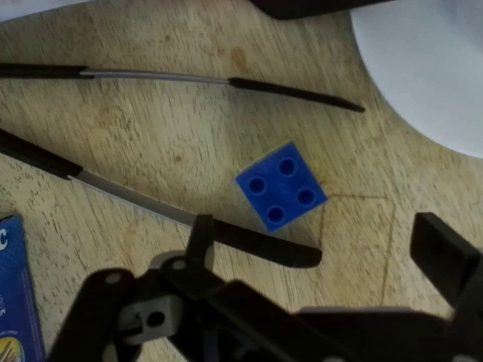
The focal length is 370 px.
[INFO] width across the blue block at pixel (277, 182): 1.2 inches
